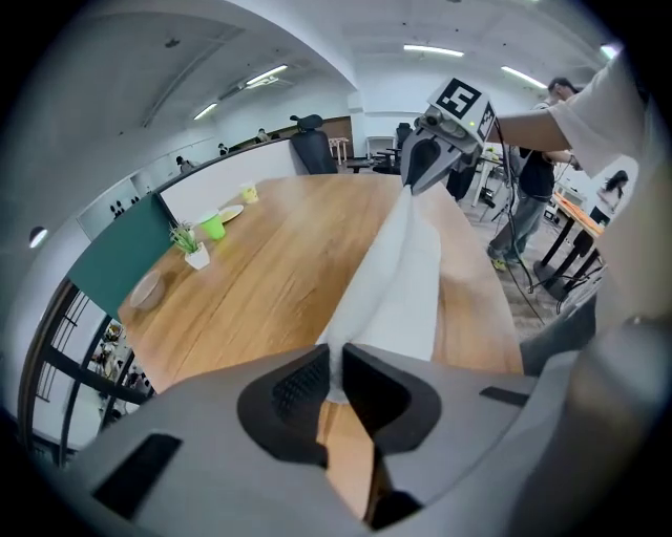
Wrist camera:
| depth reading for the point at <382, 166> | 1890 mm |
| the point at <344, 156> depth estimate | 4104 mm |
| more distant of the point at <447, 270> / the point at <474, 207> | The point at <474, 207> |
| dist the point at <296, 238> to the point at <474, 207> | 2796 mm |
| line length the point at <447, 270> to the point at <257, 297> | 354 mm |
